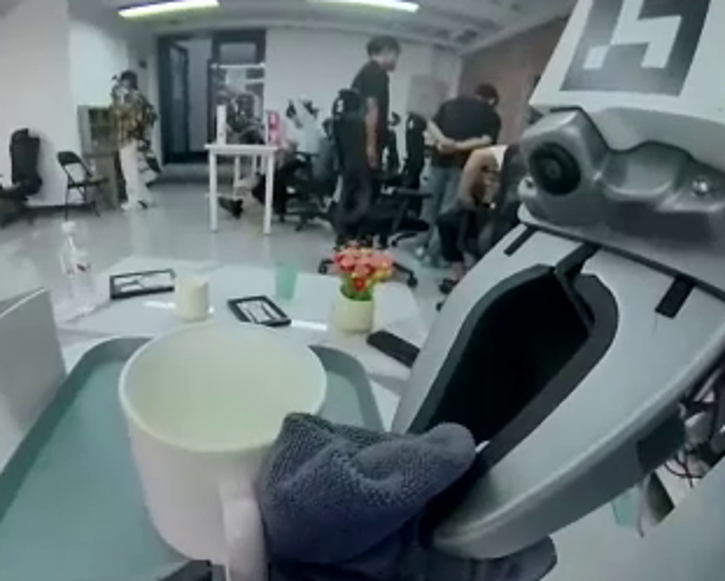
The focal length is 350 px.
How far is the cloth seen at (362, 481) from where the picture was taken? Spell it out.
seven centimetres
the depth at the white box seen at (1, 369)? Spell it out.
thirteen centimetres
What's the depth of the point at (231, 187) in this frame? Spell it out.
three hundred seventy-six centimetres
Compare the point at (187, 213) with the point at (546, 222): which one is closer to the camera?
the point at (546, 222)
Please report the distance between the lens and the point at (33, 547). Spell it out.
ten centimetres
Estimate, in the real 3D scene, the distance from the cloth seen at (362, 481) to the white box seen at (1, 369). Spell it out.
twenty-two centimetres
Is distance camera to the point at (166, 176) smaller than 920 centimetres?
yes
